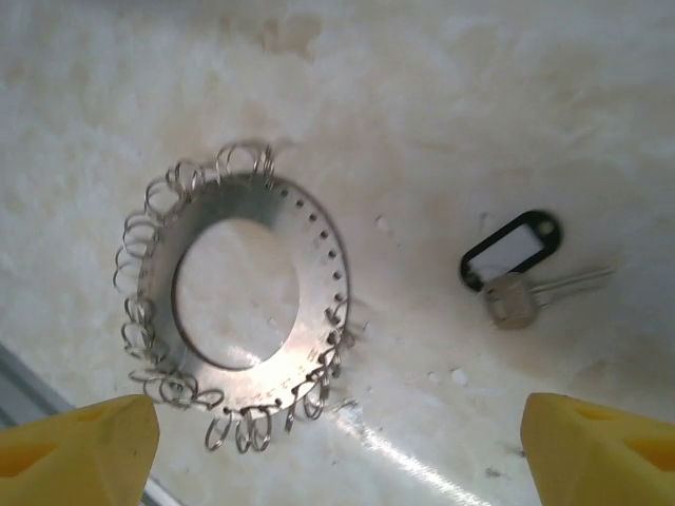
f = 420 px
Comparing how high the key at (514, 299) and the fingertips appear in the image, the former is higher.
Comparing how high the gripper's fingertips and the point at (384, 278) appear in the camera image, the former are lower.
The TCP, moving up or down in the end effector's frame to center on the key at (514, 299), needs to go 2.6 centimetres down.
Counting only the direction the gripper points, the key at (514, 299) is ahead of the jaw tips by 9.1 centimetres.
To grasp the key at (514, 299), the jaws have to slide right.
